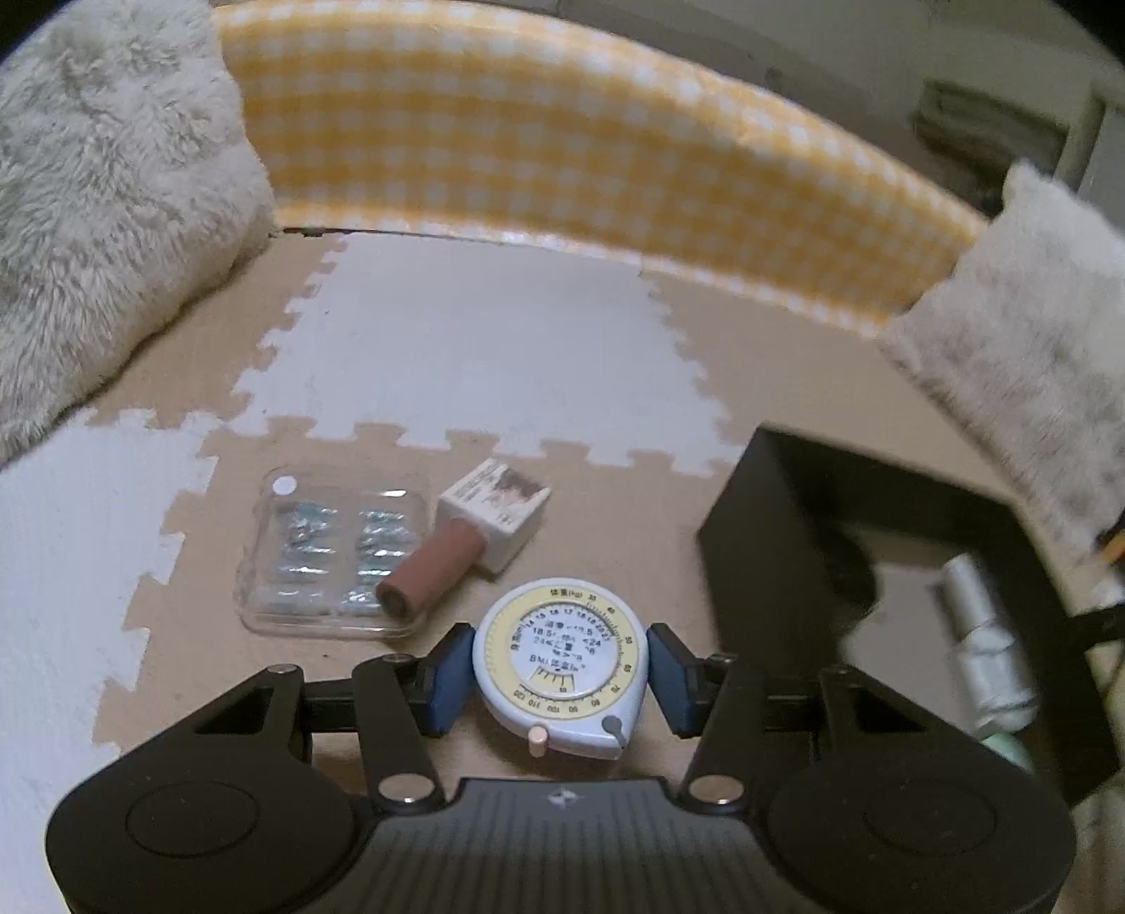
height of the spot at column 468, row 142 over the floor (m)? 0.098
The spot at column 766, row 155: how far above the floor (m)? 0.158
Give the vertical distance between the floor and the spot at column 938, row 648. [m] 0.000
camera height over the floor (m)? 0.169
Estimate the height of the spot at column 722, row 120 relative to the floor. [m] 0.174
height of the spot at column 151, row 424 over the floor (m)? 0.000
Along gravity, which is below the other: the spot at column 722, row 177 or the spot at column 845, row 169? spot at column 722, row 177
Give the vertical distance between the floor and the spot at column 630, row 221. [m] 0.047
